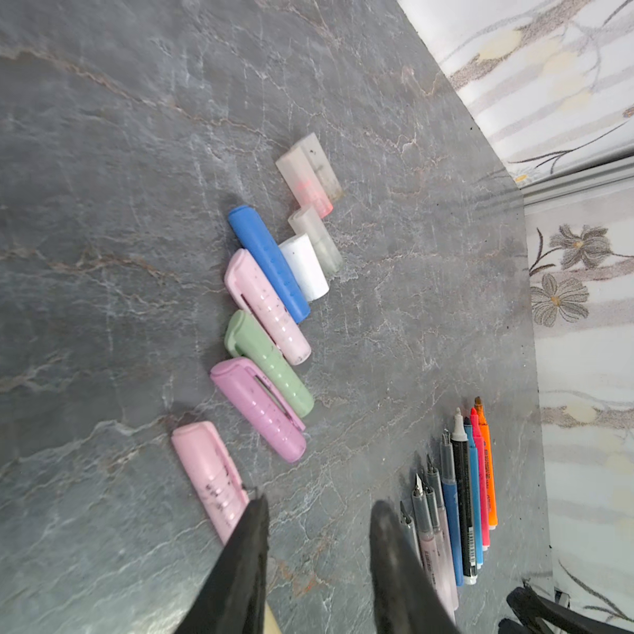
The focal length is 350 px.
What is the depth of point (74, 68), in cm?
11.7
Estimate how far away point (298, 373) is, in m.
0.184
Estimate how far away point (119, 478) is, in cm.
11.6
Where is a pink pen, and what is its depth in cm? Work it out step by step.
Pixel: (247, 285)
Edges: (231, 259), (298, 363)
Span in the image = √((298 - 231)² + (363 - 259)²) = 124 px
True span ≈ 5.6 cm
Depth = focal length × true span / span in the image = 350 × 5.6 / 124 = 15.8 cm
